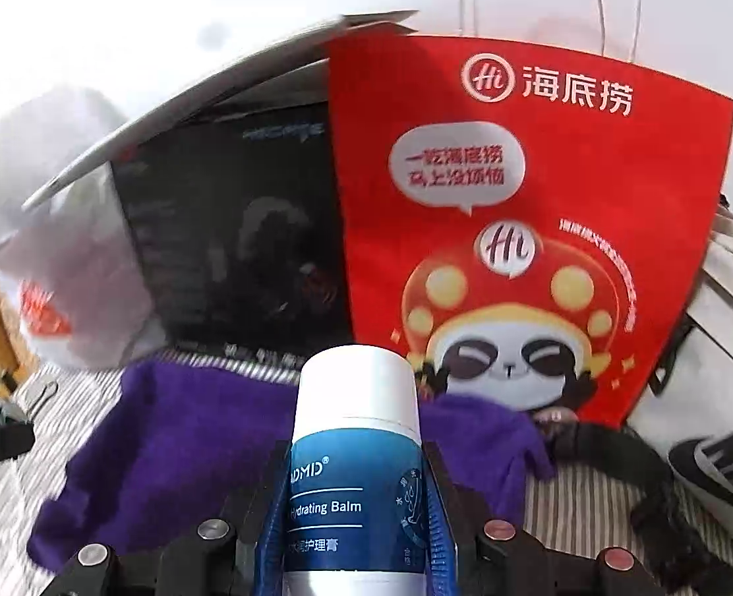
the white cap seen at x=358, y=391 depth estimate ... 10.1 centimetres
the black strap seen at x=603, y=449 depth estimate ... 25.1 centimetres
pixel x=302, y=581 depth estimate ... 7.4 centimetres
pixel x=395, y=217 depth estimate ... 23.7 centimetres
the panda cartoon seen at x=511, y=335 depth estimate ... 25.2 centimetres
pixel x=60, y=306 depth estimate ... 29.4 centimetres
